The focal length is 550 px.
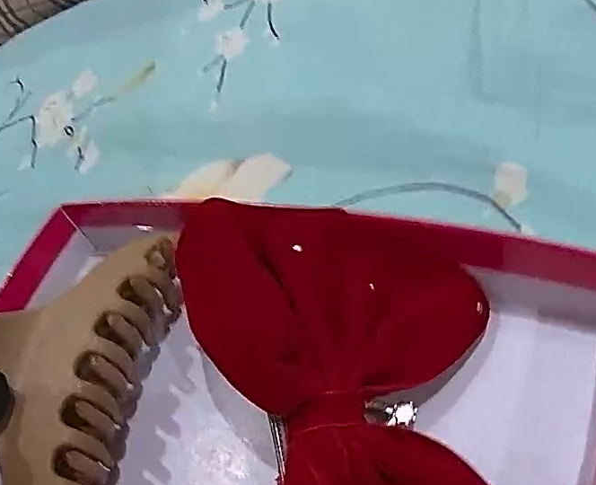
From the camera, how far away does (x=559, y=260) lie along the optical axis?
13.3cm

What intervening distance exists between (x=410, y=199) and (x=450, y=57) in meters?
0.069

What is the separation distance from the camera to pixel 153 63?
11.04 inches

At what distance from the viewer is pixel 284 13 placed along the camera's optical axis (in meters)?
0.252

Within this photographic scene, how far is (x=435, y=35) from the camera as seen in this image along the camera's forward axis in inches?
8.32

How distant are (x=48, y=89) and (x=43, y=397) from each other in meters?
0.245

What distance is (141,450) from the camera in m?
0.153

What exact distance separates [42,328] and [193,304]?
5.1cm

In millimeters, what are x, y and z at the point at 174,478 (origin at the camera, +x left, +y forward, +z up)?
(36, 145, -66)

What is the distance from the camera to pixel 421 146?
190 millimetres

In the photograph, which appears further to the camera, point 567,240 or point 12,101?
point 12,101

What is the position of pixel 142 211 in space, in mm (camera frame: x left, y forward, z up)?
(55, 193, 13)

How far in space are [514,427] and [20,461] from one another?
0.136 meters

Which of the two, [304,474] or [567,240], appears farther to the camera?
[567,240]

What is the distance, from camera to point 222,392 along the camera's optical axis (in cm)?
15.8

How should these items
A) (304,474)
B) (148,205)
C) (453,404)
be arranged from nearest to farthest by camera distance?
(304,474), (453,404), (148,205)

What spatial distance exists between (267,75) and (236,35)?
0.041m

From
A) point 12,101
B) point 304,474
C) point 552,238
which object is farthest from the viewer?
point 12,101

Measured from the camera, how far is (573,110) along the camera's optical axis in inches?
6.97

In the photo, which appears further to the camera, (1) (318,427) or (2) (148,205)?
(2) (148,205)

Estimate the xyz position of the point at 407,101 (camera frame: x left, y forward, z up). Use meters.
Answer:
(-0.040, 0.202, 0.054)

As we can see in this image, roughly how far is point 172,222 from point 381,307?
0.082 m

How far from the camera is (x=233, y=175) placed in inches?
8.50
